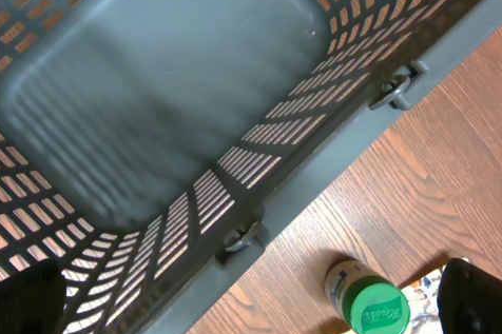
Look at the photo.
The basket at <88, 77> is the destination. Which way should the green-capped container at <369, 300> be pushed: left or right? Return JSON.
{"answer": "left"}

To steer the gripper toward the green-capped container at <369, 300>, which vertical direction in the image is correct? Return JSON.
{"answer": "down"}

